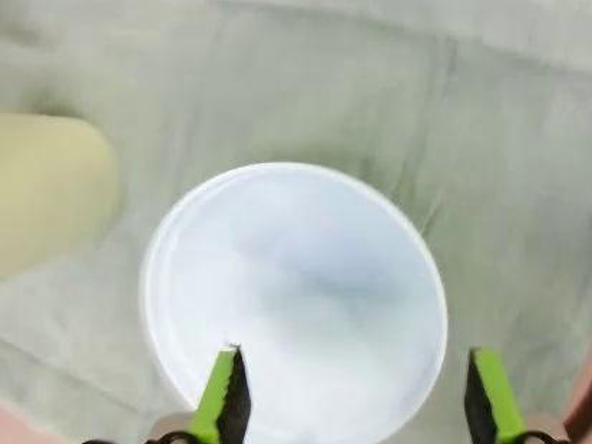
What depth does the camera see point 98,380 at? Somewhere near 11.2 inches.
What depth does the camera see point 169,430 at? Somewhere near 4.2 inches.
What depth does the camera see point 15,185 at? Somewhere near 6.9 inches.
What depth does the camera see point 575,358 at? Somewhere near 7.7 inches.
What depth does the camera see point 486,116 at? Somewhere near 7.7 inches.
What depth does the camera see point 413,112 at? Somewhere near 8.1 inches.
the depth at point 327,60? It's 8.4 inches away.
